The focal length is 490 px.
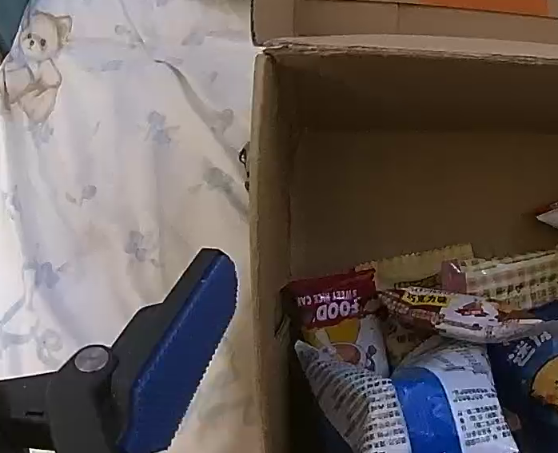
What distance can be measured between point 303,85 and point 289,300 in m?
0.102

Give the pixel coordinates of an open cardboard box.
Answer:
[280,252]

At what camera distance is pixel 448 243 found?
0.240m

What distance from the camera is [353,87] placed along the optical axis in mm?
180

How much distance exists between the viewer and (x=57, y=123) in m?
0.356

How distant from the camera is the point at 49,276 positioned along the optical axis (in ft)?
0.959

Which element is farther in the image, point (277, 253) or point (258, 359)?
point (277, 253)

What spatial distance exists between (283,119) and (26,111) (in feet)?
0.921

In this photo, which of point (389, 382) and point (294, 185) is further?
point (294, 185)

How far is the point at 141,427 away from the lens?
0.247 ft

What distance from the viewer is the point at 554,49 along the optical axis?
14.5 centimetres

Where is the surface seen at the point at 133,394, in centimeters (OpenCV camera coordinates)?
(-2.5, 2.8, 7.7)

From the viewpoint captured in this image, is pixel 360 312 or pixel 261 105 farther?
pixel 360 312

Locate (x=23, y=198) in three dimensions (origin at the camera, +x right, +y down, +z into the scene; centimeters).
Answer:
(-18.5, -1.0, 32.1)

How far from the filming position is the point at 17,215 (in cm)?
31.3

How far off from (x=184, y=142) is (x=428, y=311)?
0.698 feet

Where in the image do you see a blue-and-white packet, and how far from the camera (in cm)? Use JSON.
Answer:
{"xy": [440, 444], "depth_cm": 15.4}

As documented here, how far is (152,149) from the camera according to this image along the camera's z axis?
0.340 m
